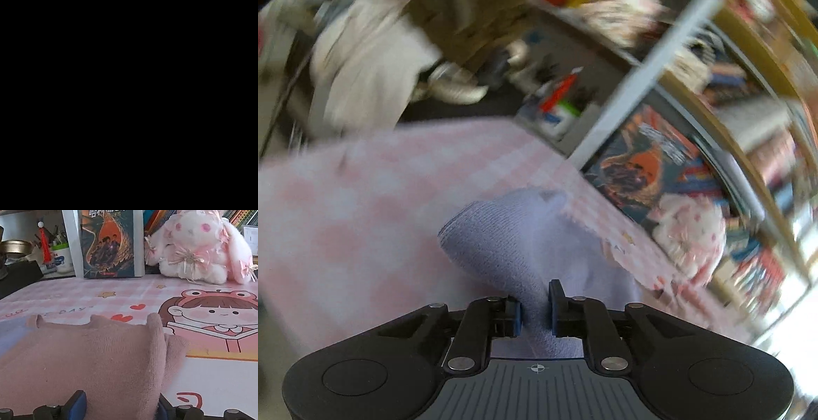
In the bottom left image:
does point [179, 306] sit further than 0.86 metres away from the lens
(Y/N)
N

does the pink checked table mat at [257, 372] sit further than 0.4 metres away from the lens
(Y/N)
N

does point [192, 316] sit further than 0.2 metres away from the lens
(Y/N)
Y

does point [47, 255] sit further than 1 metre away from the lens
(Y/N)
N

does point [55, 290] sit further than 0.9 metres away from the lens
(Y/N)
N

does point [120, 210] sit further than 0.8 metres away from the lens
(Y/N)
N

